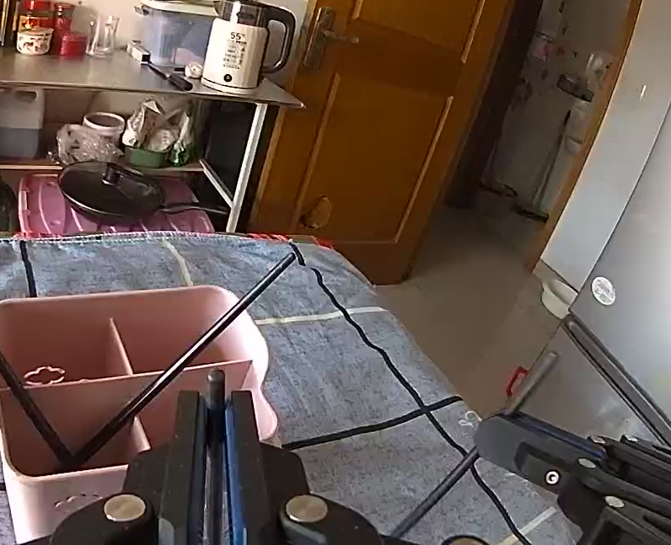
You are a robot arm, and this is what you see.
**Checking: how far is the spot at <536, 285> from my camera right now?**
around 2.82 meters

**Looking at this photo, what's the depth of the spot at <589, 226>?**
around 2.64 meters

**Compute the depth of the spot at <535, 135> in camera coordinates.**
around 3.61 meters

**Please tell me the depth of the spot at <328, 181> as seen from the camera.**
around 1.69 meters

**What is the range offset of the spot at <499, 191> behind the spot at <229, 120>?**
around 2.01 meters

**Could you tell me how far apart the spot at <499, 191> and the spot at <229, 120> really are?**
around 2.53 meters

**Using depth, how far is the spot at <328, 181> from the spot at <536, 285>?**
around 1.68 meters

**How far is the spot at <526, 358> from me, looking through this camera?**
around 2.13 meters

